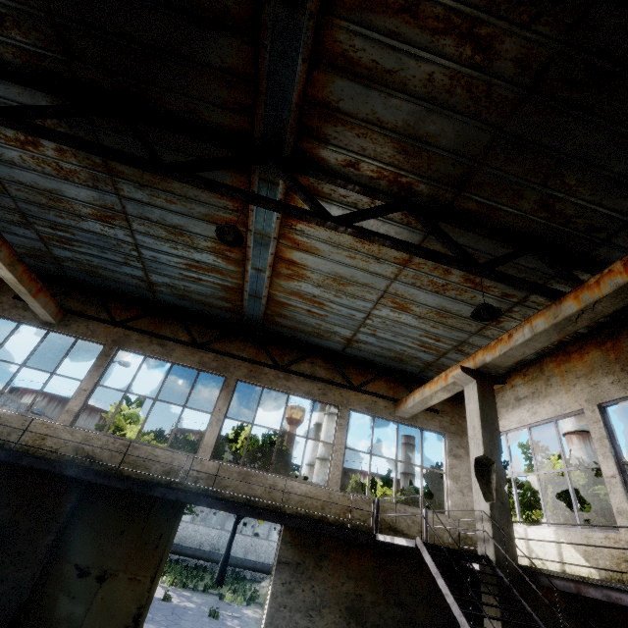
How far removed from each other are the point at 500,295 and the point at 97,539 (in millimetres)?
12136

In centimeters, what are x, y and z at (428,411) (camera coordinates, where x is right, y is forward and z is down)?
(430, 1180, 367)

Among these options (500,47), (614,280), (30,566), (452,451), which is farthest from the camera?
(452,451)

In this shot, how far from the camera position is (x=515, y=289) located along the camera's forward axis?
25.3ft

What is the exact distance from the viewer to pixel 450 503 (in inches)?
404

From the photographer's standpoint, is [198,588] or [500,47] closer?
[500,47]

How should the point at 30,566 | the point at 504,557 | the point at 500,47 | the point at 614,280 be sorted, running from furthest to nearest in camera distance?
the point at 30,566 → the point at 504,557 → the point at 614,280 → the point at 500,47

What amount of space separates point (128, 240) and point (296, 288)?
504 centimetres

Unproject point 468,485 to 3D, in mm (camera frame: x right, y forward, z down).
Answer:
(5272, 10711, 5841)

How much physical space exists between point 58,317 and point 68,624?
321 inches

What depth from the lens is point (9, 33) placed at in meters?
5.20

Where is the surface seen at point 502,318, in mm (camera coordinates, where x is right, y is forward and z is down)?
(5207, 8656, 122)

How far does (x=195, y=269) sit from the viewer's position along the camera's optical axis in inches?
379

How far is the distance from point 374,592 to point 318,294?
8.41 meters

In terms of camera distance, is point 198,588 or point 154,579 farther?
point 198,588

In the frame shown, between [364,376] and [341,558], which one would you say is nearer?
[341,558]

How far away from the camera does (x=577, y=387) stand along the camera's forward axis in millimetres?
8227

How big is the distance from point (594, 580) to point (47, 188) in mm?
13272

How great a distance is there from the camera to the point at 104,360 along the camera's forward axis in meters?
10.2

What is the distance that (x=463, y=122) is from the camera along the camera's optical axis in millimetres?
5055

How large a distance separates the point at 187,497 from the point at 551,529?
351 inches

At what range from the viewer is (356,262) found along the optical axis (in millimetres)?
8086

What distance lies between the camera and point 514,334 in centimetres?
677
